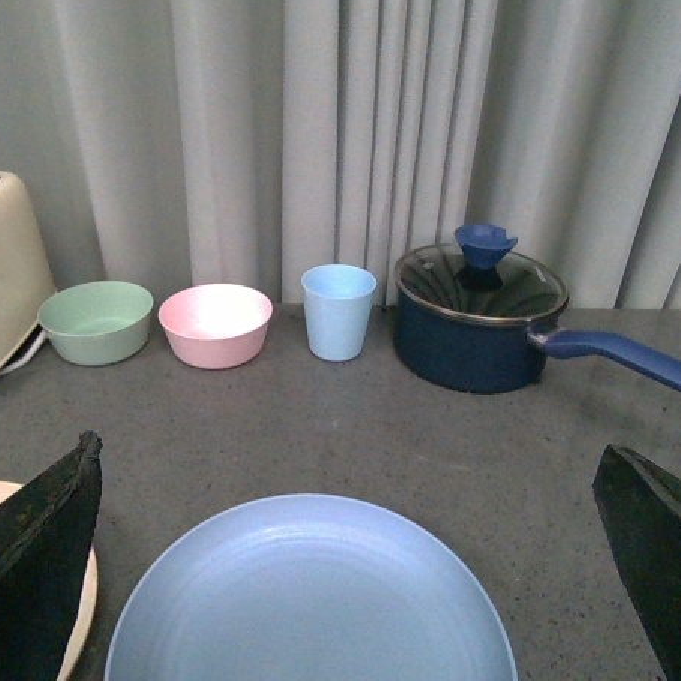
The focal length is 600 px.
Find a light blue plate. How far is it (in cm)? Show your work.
Location: (309, 591)
Endpoints: (135, 587), (482, 587)
Apparent size = 482 - 135 = 347 px
True size ≈ 21.0 cm
Distance = focal length · true size / apparent size = 600 · 21.0 / 347 = 36.3 cm
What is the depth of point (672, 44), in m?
0.558
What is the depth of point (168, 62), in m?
0.604
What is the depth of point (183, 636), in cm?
35.4
